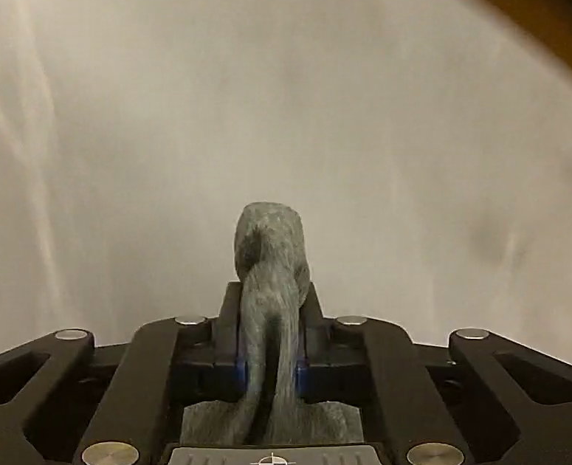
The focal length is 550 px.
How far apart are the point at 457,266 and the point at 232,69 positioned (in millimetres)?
128

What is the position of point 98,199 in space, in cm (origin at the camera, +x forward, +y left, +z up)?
(19.7, 7.0, 1.2)

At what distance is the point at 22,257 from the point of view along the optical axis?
0.181 m

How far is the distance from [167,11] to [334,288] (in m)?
0.154

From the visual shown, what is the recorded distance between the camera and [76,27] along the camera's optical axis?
23.2 cm

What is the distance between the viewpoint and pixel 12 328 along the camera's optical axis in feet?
0.555

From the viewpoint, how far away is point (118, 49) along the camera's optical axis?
230mm

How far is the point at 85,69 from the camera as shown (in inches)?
8.76

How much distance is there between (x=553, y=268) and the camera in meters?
0.223

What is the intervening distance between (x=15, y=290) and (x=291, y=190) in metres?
0.110

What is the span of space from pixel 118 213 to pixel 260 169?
0.058 metres

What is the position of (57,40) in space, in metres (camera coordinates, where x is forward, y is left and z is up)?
(0.226, 0.104, 0.086)

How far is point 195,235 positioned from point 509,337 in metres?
0.128

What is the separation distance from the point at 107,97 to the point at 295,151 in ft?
0.270

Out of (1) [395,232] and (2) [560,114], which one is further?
(2) [560,114]

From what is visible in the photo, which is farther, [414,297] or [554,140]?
[554,140]

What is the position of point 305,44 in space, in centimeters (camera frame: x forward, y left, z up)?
(25.2, -0.9, 8.9)

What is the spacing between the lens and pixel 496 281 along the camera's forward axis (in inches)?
8.45

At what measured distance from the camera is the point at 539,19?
1127 mm

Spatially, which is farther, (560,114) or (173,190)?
(560,114)

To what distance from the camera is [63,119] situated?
0.209m
